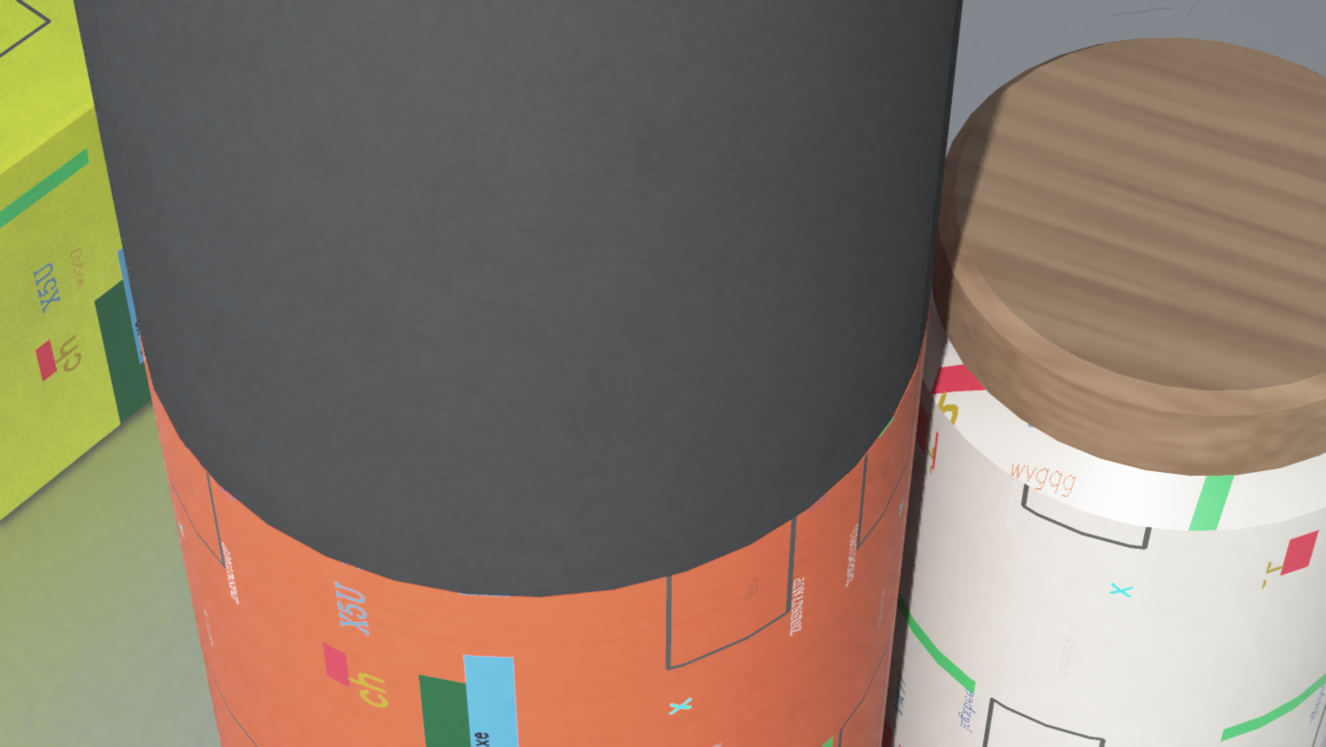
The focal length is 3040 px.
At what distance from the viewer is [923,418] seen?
368mm

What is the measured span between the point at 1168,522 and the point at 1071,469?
0.01 m

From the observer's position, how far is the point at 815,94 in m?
0.27

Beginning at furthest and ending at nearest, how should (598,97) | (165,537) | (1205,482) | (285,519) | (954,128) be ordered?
(954,128)
(165,537)
(1205,482)
(285,519)
(598,97)

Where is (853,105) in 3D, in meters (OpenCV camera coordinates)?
(0.017, -0.024, 0.275)

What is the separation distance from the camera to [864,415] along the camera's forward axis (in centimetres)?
31.6

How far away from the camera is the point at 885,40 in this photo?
272mm

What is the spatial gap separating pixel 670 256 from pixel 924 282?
5.2 cm

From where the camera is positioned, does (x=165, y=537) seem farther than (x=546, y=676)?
Yes

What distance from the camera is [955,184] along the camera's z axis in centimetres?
35.8

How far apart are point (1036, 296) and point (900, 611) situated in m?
0.07

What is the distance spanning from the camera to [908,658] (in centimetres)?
40.3

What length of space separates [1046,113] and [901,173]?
0.254ft

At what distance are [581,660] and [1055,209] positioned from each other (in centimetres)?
8.1

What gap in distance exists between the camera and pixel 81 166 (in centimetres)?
47.5

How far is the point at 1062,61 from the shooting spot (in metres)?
0.37

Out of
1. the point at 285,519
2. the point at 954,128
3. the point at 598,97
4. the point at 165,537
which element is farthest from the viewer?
the point at 954,128

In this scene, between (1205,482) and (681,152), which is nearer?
(681,152)

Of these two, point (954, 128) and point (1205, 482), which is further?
point (954, 128)

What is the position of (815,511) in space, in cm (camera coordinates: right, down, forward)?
(1.6, 1.5, 32.0)

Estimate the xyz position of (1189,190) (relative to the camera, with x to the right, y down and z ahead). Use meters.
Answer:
(0.062, -0.022, 0.357)

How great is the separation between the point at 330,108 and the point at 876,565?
0.11 metres

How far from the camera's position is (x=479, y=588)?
0.31 m
